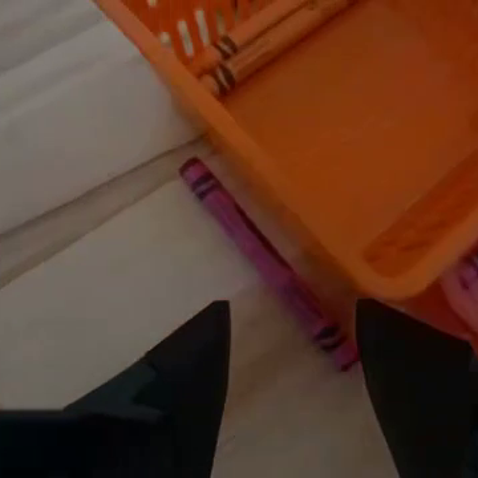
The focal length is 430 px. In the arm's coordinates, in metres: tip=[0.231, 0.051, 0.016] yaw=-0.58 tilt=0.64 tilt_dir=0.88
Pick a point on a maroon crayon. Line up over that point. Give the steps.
Maroon crayon: at (263, 266)
Where the gripper would land: (285, 327)
Gap right in the picture ≈ -0.007 m
Gap up in the picture ≈ 0.018 m
Picture right, in the arm's axes = (cos(yaw), sin(yaw)) = (cos(-0.58), sin(-0.58)) = (0.836, -0.548)
Picture up, in the arm's axes = (-sin(yaw), cos(yaw)) = (0.548, 0.836)
Move = gap right × picture right + gap up × picture up = -0.007 × (0.836, -0.548) + 0.018 × (0.548, 0.836) = (0.004, 0.019) m
Target = tip + move = (0.231, 0.051) + (0.004, 0.019) = (0.235, 0.070) m
Distance to move = √(0.004² + 0.019²) = 0.019 m
Already lined up (within 0.02 m)? 0.019 < 0.02, so yes
